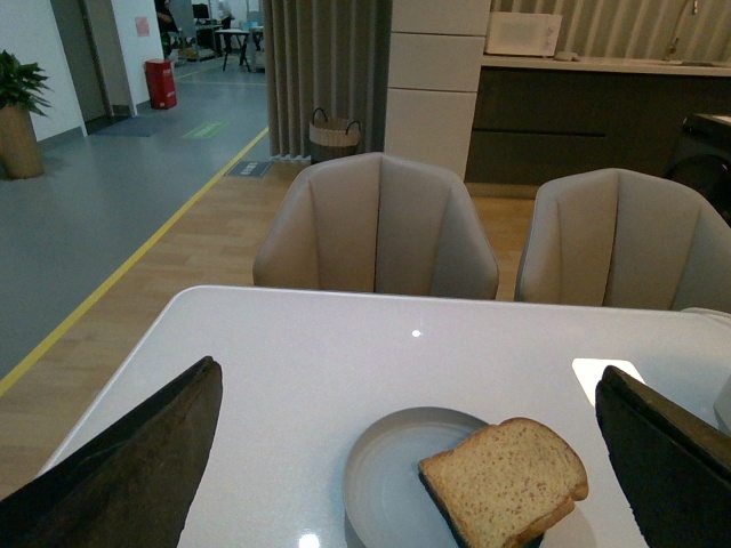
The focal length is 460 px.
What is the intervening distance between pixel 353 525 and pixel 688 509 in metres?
0.389

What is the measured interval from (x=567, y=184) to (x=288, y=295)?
578 mm

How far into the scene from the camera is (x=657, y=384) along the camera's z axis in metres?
0.624

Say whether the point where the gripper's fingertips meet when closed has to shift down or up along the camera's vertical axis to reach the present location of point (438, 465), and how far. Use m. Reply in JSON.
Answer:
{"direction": "down", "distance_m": 0.166}

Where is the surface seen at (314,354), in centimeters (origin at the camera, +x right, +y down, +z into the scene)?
(-7.3, 10.9, 66.7)

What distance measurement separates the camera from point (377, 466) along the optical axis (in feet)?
1.589

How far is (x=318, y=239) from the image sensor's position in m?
0.937

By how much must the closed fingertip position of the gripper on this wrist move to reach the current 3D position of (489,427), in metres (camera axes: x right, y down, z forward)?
(0.124, 0.136, 0.383)

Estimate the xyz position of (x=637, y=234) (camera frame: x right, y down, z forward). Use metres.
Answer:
(0.543, -0.091, 0.899)

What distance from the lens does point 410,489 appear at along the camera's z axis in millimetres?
460

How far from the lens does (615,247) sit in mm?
911

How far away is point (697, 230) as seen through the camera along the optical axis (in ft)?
2.905

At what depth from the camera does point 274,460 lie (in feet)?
1.634

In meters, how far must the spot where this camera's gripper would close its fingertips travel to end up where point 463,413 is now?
0.456

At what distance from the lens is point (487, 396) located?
0.589m

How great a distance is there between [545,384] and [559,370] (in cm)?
4.6

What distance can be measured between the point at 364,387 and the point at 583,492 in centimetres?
28.0

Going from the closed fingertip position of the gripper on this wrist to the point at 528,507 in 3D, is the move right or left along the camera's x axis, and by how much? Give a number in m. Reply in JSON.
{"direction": "right", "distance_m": 0.138}

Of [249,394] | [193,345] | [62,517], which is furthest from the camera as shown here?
[193,345]

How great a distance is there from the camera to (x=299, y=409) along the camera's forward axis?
0.566m

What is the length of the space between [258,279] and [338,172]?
268 millimetres

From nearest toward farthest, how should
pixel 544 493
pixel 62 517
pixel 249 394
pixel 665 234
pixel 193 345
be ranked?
1. pixel 62 517
2. pixel 544 493
3. pixel 249 394
4. pixel 193 345
5. pixel 665 234

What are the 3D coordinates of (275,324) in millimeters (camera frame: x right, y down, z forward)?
(-143, 72, 735)

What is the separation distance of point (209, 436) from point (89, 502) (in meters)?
0.033

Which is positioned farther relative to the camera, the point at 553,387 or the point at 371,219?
the point at 371,219

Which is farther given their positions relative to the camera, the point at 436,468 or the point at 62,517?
the point at 436,468

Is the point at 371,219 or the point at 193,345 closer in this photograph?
the point at 193,345
